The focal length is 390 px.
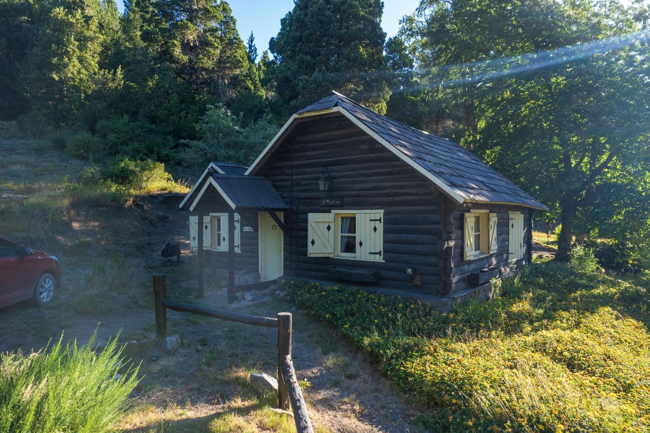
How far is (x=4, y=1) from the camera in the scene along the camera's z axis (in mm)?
30156

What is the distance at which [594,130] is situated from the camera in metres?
16.4

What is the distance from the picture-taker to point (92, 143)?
76.5 feet

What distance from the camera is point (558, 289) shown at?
13219 mm

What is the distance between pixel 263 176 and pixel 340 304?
5.52 metres

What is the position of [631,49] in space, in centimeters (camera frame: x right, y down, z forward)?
(1300, -706, 1652)

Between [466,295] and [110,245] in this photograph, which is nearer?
[466,295]

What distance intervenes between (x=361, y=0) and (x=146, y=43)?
17.7m

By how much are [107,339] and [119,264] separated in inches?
251

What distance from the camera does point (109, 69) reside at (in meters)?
31.4

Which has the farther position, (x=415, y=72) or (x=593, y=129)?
(x=415, y=72)

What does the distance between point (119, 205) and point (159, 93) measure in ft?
48.1

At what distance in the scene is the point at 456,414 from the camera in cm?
508

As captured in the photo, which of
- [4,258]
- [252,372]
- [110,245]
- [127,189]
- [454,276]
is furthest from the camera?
[127,189]

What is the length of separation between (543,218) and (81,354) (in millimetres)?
22256

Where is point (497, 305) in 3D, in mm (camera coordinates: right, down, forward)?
(4506, 2310, 10172)

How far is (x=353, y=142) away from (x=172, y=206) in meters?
14.8

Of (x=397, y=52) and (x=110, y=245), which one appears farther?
(x=397, y=52)

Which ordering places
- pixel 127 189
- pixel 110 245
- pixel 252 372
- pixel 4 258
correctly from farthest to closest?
pixel 127 189, pixel 110 245, pixel 4 258, pixel 252 372

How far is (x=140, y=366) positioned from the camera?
6520mm

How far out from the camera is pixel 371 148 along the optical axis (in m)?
10.7

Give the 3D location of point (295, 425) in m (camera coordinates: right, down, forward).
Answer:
(-0.36, 2.55, 4.75)

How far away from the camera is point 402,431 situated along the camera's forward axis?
16.8 feet
